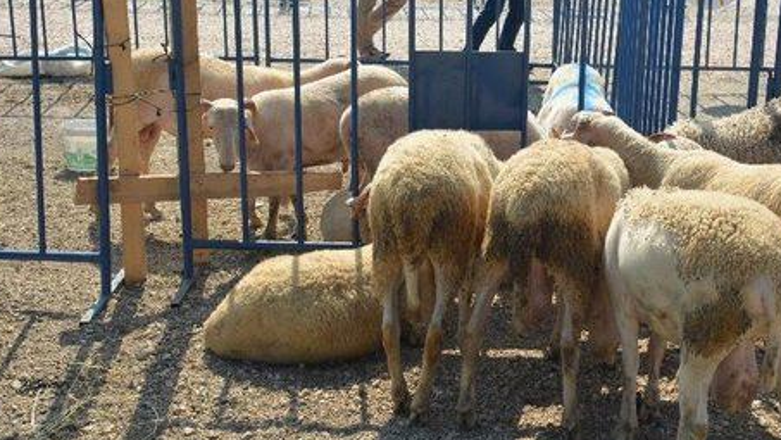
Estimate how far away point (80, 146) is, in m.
7.86
